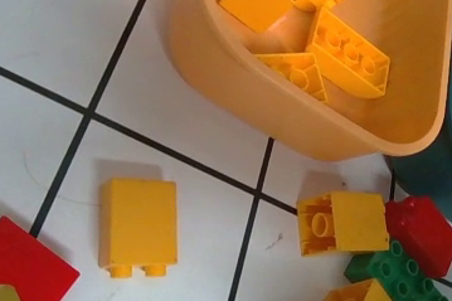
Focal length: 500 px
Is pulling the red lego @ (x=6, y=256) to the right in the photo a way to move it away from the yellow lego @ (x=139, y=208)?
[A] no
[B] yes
A
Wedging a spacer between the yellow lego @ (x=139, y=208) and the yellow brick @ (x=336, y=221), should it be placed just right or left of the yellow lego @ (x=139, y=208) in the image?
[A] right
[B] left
A
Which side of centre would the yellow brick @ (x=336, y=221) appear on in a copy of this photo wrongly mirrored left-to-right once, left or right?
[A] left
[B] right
A
